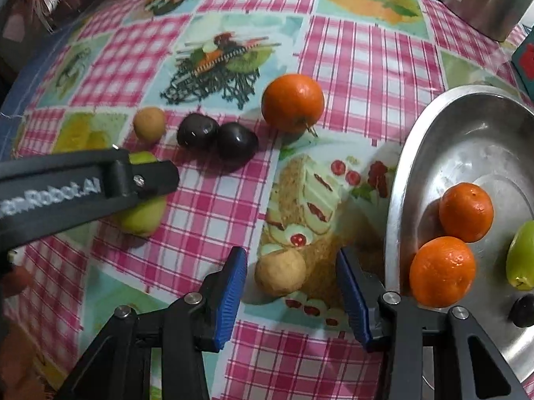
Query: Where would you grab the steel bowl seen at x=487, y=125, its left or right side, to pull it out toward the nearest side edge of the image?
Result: right
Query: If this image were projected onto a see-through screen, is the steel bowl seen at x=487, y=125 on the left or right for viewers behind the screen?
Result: left
